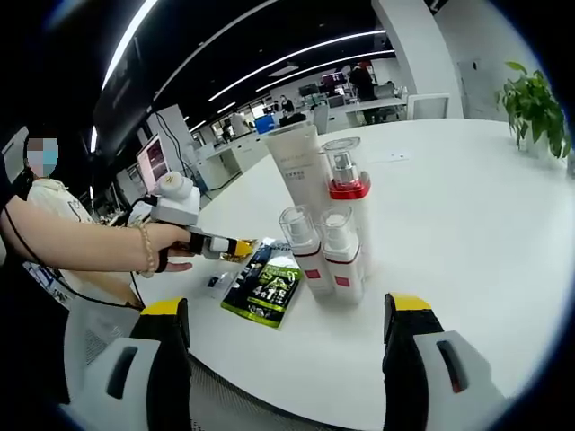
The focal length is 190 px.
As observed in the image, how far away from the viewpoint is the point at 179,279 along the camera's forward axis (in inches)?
14.56

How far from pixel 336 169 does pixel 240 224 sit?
1.190ft

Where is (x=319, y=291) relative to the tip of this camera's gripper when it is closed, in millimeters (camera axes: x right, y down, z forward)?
(30, 36, 88)

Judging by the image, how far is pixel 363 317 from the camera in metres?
0.179

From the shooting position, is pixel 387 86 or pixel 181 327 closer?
pixel 181 327

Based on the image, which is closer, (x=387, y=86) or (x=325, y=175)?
(x=325, y=175)

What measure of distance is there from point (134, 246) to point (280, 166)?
20.6 cm

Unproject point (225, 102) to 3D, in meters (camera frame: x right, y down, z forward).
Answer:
(-1.802, -3.396, 4.762)

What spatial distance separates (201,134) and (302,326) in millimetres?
6043

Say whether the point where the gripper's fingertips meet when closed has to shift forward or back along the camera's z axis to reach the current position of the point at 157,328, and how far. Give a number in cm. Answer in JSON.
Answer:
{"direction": "back", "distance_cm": 6.4}

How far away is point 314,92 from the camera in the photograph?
4.360 m

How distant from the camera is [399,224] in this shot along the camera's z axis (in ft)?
0.886

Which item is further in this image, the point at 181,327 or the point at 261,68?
the point at 261,68

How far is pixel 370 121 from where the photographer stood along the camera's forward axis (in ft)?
8.432

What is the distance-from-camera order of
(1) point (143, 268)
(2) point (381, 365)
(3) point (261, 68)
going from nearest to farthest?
(2) point (381, 365) → (1) point (143, 268) → (3) point (261, 68)

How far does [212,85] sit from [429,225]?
17.981ft

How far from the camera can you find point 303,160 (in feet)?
0.615

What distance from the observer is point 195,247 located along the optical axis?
26.6 cm

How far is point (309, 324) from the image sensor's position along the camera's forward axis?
7.80 inches

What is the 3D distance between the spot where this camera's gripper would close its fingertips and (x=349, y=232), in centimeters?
6.2

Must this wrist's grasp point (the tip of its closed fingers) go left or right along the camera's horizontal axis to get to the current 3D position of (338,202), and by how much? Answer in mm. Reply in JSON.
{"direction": "right", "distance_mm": 39}

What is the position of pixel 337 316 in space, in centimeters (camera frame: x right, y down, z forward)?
(6.1, 11.7, 19.4)

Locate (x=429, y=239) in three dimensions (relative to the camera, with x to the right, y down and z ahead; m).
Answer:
(0.212, 0.034, 0.219)

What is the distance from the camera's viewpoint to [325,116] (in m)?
1.905

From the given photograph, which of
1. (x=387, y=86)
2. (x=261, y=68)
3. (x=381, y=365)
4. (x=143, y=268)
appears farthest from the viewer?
(x=261, y=68)

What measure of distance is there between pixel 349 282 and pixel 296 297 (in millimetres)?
95

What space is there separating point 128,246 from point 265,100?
5.931 metres
